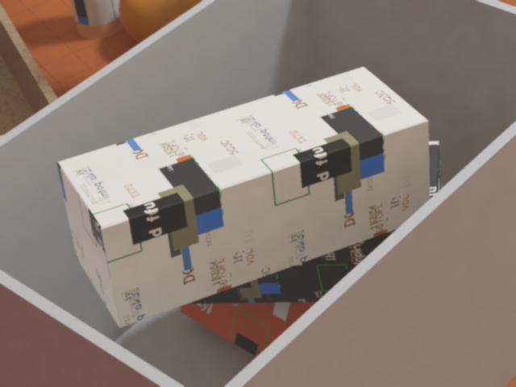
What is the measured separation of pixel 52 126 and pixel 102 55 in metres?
0.44

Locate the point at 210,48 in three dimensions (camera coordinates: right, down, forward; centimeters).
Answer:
(-3.3, -10.3, 94.2)

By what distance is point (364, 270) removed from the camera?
706 mm

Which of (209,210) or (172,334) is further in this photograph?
(172,334)

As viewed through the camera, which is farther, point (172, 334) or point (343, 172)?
point (172, 334)

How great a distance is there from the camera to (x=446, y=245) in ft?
2.51

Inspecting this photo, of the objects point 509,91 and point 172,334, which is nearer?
point 509,91

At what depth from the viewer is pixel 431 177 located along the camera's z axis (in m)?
0.87

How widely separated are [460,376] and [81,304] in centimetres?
27.3

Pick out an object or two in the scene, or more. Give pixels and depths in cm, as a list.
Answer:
- box [244, 193]: 75.4 cm

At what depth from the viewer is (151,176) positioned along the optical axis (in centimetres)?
76.1

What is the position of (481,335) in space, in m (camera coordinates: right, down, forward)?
(0.144, 0.092, 0.855)

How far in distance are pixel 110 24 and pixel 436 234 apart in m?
0.63

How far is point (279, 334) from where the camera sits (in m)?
0.92

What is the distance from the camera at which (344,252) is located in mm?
845

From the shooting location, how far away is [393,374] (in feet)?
2.55

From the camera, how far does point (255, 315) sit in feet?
3.06

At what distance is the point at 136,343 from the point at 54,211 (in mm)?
148
